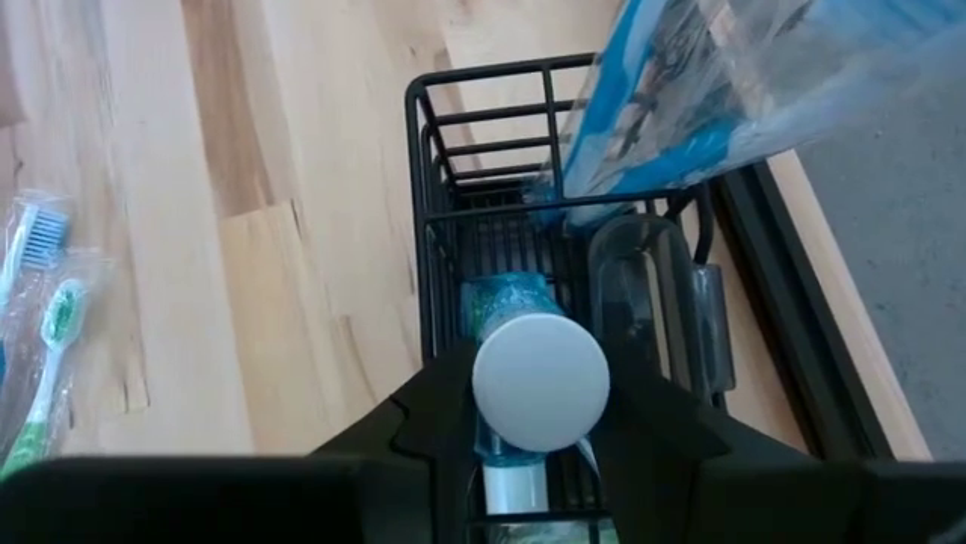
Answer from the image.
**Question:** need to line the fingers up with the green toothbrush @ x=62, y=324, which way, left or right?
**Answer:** From what I can see, left.

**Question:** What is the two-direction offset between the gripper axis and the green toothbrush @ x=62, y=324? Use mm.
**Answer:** Shift 203 mm to the left and 44 mm down.

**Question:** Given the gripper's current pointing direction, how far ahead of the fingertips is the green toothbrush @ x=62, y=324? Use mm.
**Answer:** Approx. 103 mm.

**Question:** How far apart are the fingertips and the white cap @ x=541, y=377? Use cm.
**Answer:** 2.9 cm in a straight line.

